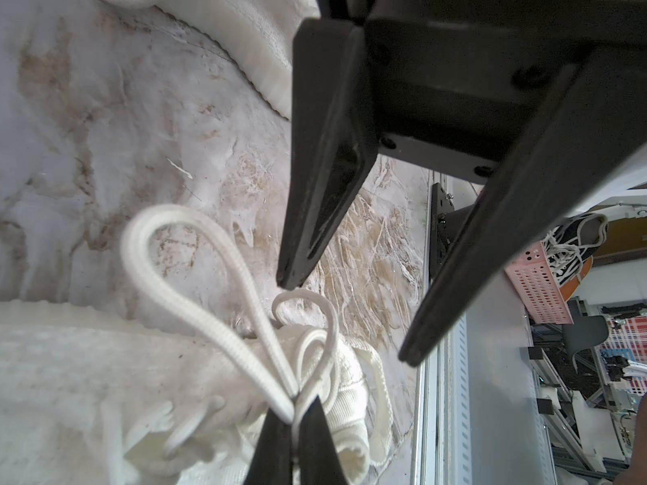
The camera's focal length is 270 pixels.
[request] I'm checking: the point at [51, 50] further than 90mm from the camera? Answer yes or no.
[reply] yes
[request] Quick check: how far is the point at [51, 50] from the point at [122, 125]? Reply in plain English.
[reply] Close to 45mm.
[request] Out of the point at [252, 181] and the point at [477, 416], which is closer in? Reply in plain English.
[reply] Closer: the point at [252, 181]
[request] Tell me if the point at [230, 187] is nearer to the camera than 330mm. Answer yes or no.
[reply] yes
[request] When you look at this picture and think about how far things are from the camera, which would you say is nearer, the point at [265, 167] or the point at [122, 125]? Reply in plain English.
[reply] the point at [122, 125]
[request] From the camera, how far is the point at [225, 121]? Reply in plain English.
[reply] Roughly 208mm from the viewpoint.
